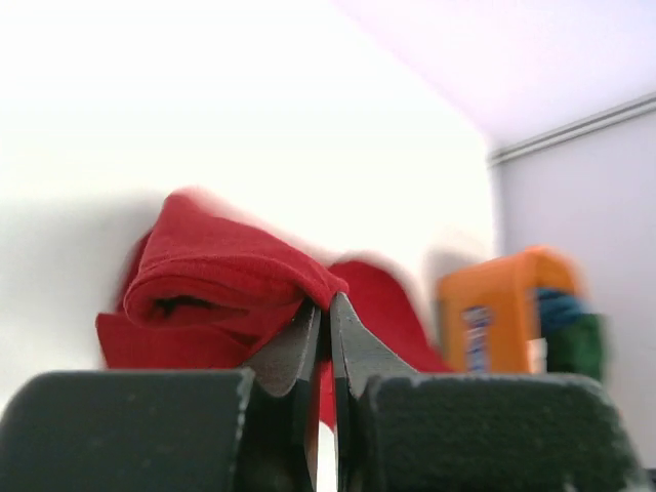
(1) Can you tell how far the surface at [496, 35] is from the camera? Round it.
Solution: 67 cm
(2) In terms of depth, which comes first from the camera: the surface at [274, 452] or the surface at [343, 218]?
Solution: The surface at [274, 452]
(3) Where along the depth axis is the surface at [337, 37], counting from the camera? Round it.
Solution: 69 cm
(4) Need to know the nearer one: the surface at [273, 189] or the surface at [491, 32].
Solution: The surface at [273, 189]
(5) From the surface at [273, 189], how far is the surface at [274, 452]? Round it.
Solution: 49 cm
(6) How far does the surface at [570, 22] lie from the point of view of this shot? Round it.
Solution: 64 cm
